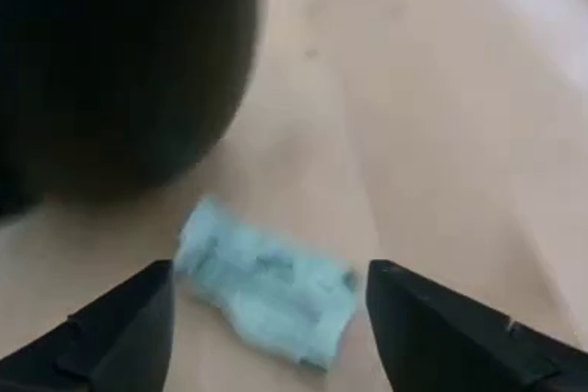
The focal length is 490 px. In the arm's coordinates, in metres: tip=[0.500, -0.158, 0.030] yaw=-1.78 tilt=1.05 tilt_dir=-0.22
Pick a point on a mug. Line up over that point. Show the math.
Mug: pixel (85, 58)
Where the gripper would land: (260, 330)
Offset right in the picture: about -0.037 m
Offset up in the picture: about 0.024 m
Picture right, in the arm's axes = (cos(yaw), sin(yaw)) = (cos(-1.78), sin(-1.78)) = (-0.208, -0.978)
Picture up, in the arm's axes = (-sin(yaw), cos(yaw)) = (0.978, -0.208)
Move = offset right * picture right + offset up * picture up = -0.037 * (-0.208, -0.978) + 0.024 * (0.978, -0.208) = (0.031, 0.031) m
Goal = tip + move = (0.500, -0.158) + (0.031, 0.031) = (0.531, -0.127) m
Distance to move = sqrt(0.031^2 + 0.031^2) = 0.044 m
Lined up to begin with (within 0.02 m)? 0.044 >= 0.02, so no
